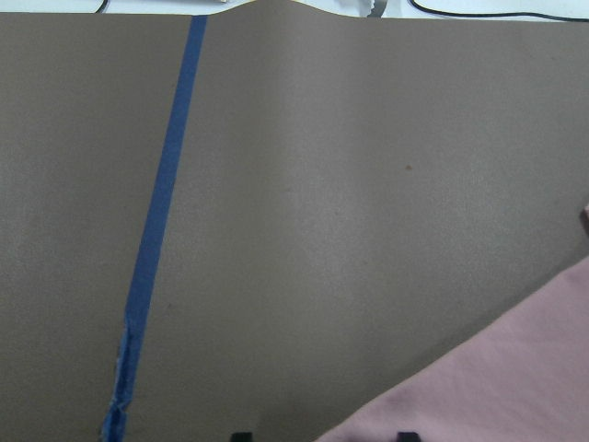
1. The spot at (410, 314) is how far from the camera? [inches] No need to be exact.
The depth is 7 inches.
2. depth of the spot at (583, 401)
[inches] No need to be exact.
Roughly 6 inches from the viewpoint.
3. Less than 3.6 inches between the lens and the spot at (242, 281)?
no
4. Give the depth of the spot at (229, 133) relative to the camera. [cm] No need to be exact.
Close to 23 centimeters.
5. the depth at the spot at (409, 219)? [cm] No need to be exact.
It's 20 centimeters away.
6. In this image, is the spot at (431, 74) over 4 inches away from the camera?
yes
